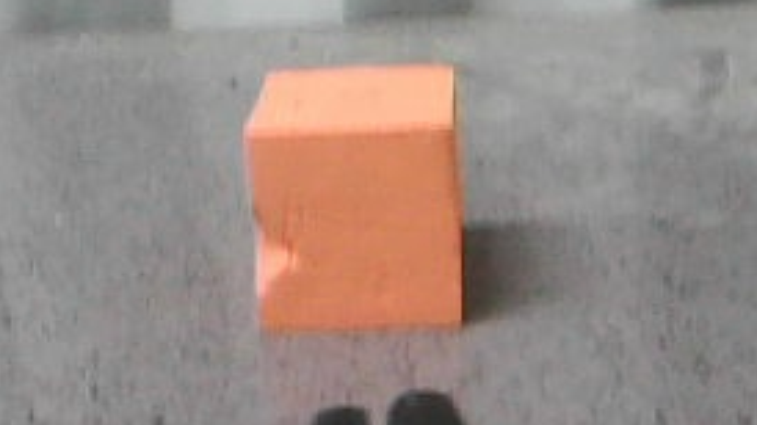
width (the orange cube) (centimetres): 5.8
the orange cube distance from lens (centimetres): 37.7
